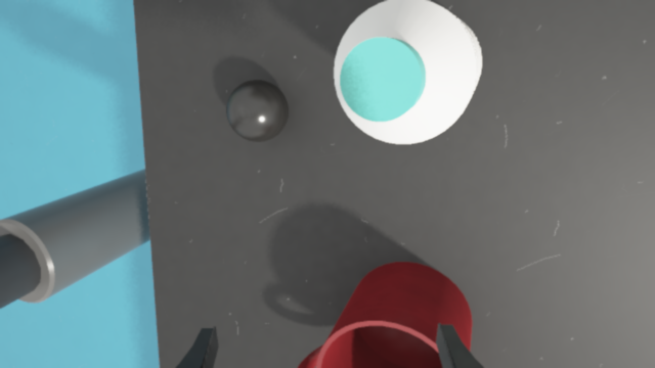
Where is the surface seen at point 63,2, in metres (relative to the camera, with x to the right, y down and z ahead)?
(-0.644, -0.444, 1.140)

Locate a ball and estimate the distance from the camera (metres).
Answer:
[257, 110], 0.303 metres

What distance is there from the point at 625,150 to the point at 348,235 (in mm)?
187

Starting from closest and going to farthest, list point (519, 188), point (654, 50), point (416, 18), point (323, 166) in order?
point (416, 18)
point (654, 50)
point (519, 188)
point (323, 166)

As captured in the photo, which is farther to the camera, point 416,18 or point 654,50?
point 654,50

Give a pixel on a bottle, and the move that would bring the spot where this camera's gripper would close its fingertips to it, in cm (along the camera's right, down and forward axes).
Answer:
(400, 73), offset (2.6, -8.3, 2.8)

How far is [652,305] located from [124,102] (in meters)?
1.157

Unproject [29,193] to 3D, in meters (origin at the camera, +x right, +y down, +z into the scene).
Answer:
(-0.871, 0.028, 1.362)

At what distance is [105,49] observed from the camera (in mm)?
1138

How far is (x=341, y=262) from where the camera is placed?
1.179ft

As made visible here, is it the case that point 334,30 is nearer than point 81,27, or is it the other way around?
point 334,30

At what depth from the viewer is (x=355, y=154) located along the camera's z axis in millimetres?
332

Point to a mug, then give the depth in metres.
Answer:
(399, 307), 0.282 metres

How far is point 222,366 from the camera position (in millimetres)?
430

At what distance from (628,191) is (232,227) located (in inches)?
11.06

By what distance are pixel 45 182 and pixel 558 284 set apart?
1.398m

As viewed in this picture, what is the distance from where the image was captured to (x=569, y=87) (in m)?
0.277

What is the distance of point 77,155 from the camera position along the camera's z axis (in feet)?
4.139

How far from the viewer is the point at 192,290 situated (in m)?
0.417

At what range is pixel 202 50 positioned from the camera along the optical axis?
34.9cm
